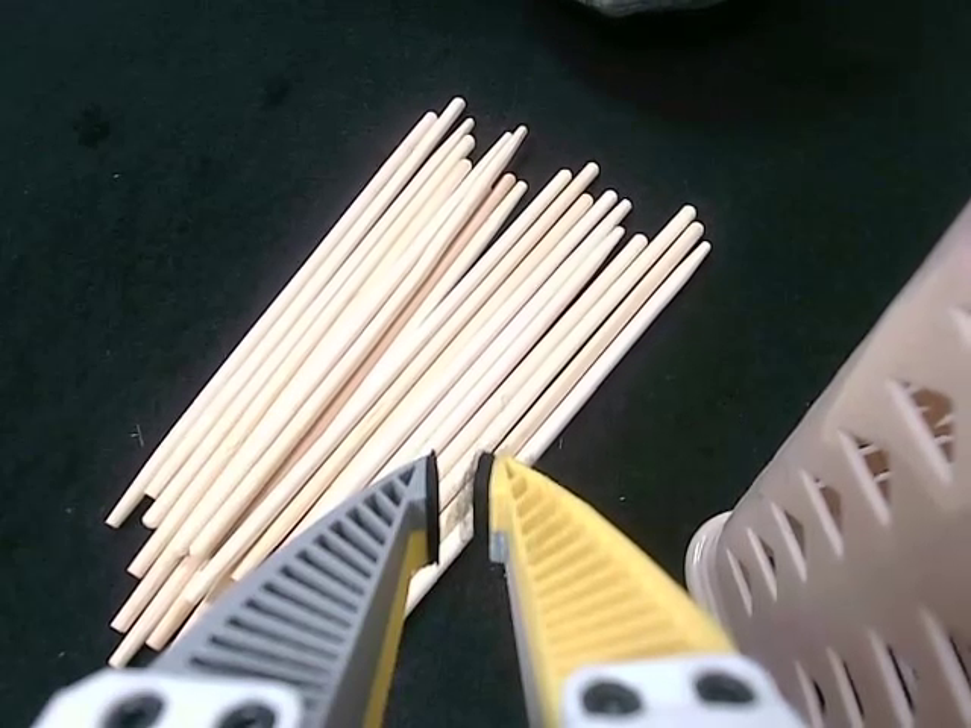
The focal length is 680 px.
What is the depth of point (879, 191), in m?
0.268
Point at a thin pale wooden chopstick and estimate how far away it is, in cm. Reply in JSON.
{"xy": [129, 499], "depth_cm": 20.5}
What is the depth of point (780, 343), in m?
0.232
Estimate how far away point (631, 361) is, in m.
0.228
